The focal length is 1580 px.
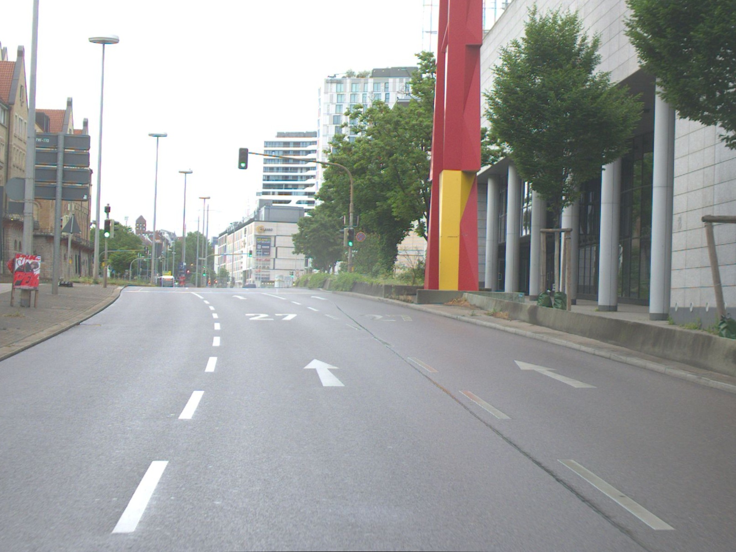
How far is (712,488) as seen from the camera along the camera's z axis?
10708 mm

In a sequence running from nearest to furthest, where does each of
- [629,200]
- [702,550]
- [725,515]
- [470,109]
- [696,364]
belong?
[702,550] < [725,515] < [696,364] < [470,109] < [629,200]

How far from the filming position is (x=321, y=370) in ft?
69.3

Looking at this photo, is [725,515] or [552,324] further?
[552,324]

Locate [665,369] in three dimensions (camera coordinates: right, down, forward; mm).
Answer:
(4065, 1274, 21616)

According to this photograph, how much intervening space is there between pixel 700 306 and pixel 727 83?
20.5 m

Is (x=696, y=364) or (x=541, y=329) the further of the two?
(x=541, y=329)

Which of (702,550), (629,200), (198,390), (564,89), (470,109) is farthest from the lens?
(629,200)

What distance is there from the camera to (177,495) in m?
10.2

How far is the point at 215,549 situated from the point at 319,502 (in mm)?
1626

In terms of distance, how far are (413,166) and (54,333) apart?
167ft

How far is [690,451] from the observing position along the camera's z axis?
509 inches

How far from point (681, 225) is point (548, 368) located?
2606cm

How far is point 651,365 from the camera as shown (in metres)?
22.4

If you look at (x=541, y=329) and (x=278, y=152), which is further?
(x=278, y=152)

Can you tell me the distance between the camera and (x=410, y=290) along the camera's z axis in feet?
184

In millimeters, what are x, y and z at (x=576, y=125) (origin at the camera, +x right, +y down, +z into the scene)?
(4831, -3456, 36546)

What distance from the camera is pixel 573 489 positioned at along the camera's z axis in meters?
10.5

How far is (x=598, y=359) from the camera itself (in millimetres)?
24070

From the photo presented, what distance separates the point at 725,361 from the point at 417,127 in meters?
45.6

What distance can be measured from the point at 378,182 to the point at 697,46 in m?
56.9

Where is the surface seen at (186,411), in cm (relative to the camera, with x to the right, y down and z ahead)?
(-178, 131, 1540)

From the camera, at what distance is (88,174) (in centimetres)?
5127
